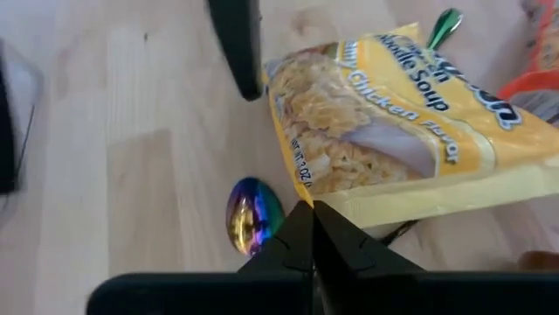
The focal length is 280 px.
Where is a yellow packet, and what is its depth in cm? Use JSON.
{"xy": [385, 121], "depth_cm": 12.0}
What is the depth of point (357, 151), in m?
0.115
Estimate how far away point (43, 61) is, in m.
0.238
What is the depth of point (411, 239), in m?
0.165
